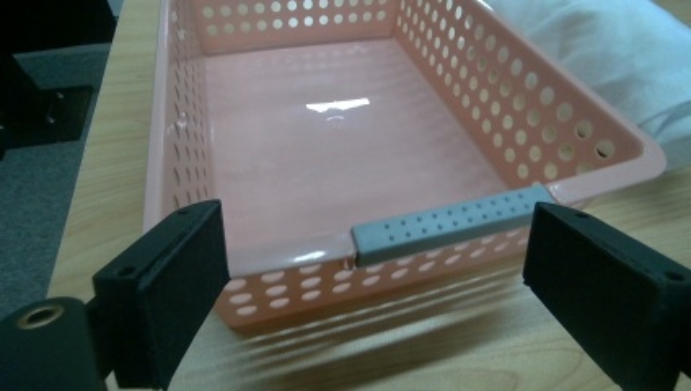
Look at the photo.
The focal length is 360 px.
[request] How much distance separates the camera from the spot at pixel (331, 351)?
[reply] It's 18.0 centimeters away.
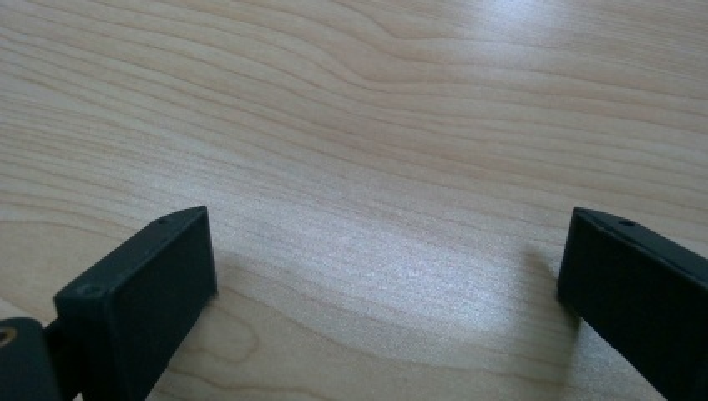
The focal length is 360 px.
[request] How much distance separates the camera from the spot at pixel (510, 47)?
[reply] It's 14.6 centimeters away.
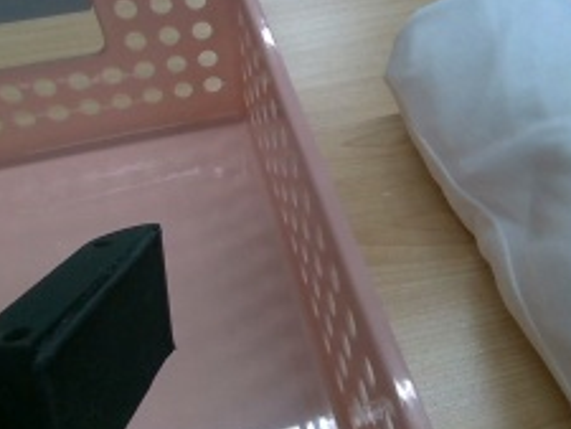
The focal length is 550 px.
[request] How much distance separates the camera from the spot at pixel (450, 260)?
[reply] It's 24.6 centimeters away.
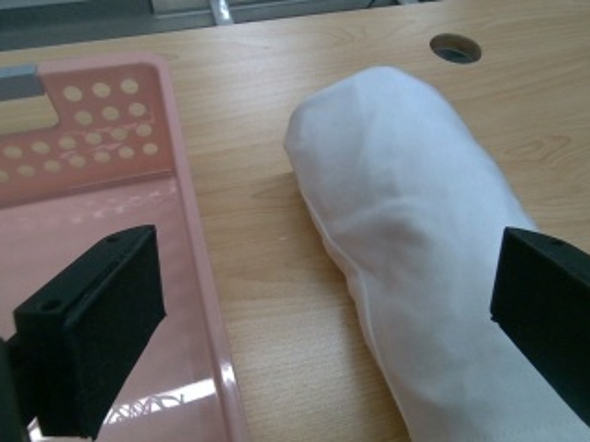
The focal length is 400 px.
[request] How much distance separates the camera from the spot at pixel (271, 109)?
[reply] It's 32.3 centimeters away.
